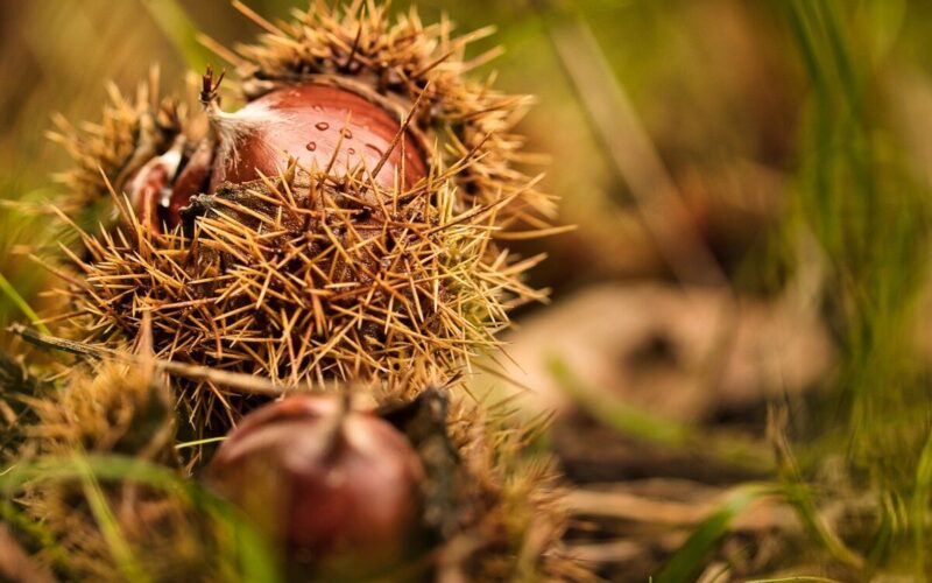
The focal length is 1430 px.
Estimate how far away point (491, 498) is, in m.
0.183
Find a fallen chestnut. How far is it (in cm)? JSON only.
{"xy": [324, 484], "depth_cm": 17.2}
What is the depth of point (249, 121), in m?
0.215
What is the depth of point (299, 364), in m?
0.205
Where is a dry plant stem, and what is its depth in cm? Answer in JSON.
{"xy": [166, 366], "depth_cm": 19.6}
